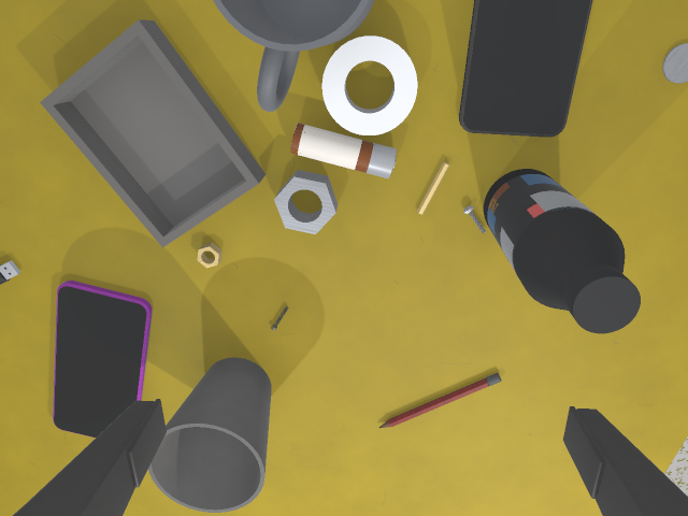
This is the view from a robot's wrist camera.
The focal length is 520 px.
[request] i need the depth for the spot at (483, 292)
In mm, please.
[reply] Its depth is about 404 millimetres.
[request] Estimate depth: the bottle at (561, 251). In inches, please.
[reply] That's 10.2 inches.
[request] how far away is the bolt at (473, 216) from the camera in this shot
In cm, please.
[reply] The camera is 37.5 centimetres from the bolt at (473, 216).
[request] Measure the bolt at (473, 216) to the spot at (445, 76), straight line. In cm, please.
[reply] Best guess: 9.9 centimetres.
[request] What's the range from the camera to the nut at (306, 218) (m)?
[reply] Estimated at 0.374 metres.
